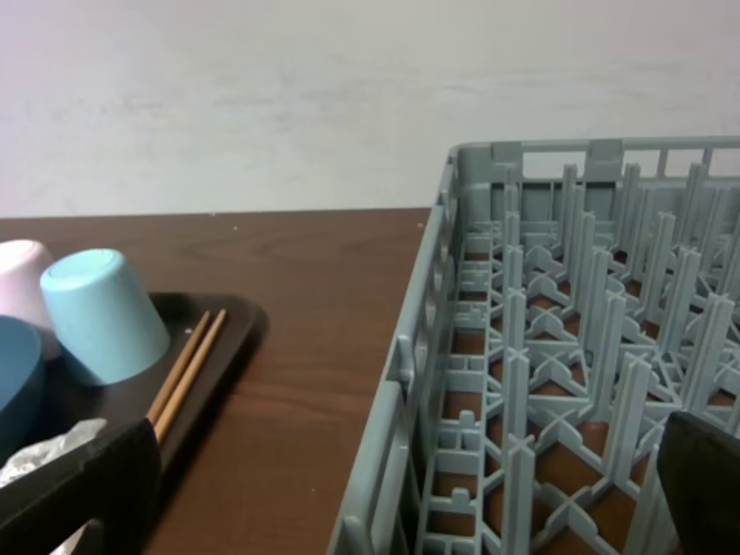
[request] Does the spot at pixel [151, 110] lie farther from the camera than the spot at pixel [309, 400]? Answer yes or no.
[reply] yes
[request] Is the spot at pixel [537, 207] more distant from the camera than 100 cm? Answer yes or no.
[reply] no
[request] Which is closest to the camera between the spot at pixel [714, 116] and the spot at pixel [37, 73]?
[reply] the spot at pixel [714, 116]
